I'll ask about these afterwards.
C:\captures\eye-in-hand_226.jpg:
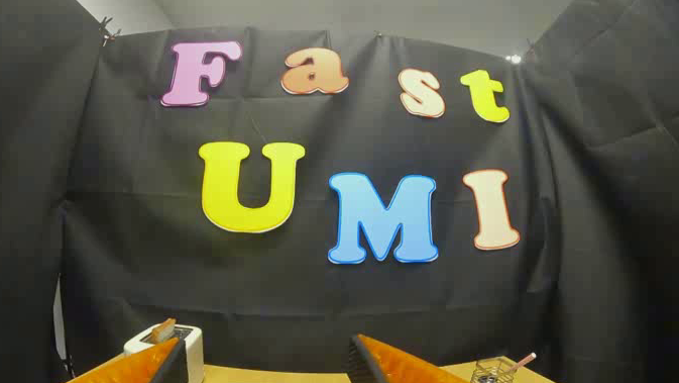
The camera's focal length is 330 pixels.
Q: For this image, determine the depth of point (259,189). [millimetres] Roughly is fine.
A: approx. 885 millimeters
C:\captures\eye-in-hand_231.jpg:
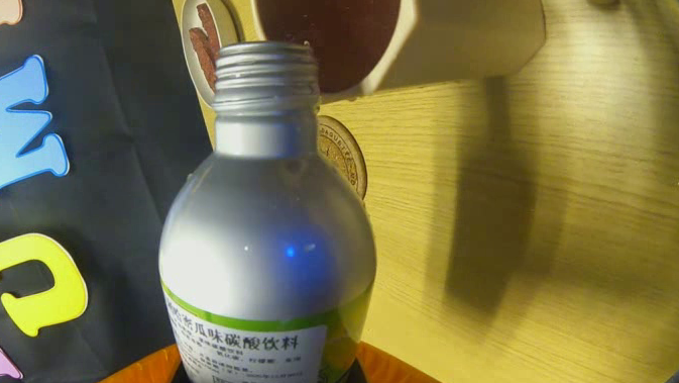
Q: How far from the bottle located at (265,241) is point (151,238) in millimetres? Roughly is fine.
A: approx. 696 millimeters
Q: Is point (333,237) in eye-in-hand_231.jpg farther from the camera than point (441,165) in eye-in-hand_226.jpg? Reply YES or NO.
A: NO
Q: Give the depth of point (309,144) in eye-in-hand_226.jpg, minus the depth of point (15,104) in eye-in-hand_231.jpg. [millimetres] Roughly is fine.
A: 518 millimeters
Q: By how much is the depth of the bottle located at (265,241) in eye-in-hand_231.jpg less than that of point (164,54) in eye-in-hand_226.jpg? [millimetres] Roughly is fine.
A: 897 millimeters
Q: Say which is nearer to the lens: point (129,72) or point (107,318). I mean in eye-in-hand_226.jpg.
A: point (107,318)
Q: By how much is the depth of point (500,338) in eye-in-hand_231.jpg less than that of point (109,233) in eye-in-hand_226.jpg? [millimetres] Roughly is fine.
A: 573 millimeters
